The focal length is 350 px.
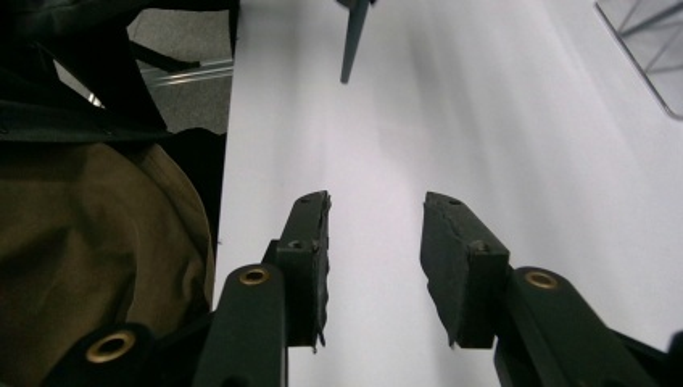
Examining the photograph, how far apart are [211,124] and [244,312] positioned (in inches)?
43.82

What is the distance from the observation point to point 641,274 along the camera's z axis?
0.630 feet

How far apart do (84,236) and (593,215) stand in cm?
38.5

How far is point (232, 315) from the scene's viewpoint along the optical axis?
6.1 cm

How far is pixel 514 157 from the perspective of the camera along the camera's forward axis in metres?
0.23

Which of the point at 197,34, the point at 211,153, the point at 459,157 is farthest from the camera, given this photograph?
the point at 197,34

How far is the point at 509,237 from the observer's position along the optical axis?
0.21 m

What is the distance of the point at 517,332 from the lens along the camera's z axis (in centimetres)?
6.5

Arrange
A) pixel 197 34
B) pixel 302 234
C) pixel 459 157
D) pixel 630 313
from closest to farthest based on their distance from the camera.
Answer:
1. pixel 302 234
2. pixel 630 313
3. pixel 459 157
4. pixel 197 34

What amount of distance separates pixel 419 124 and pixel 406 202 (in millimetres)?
64

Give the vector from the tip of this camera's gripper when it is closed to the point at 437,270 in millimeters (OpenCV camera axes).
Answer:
(16, 13, -22)

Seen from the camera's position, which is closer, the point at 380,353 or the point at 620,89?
the point at 380,353

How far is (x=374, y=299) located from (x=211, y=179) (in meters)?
0.23

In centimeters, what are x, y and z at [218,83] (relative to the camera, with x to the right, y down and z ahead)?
(-40.6, -36.5, 115.3)

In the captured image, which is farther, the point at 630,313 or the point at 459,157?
the point at 459,157

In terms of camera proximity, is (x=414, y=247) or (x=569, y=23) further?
(x=569, y=23)

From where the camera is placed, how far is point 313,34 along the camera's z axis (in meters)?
0.32

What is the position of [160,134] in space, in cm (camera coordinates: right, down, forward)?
(-21.1, -6.8, 40.6)

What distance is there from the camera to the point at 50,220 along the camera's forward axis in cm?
29.1

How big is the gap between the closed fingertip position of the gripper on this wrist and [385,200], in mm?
124

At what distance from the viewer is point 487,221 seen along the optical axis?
218 millimetres

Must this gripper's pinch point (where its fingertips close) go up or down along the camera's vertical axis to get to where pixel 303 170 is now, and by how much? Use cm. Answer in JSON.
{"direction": "up", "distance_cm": 2.3}

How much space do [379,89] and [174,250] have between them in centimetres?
23.3

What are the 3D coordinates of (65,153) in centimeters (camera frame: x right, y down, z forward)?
(-25.8, -3.7, 32.5)

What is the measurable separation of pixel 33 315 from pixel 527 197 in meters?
0.36

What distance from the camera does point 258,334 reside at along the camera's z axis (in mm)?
57

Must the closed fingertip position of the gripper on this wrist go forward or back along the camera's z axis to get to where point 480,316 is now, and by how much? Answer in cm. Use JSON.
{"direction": "back", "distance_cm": 3.8}
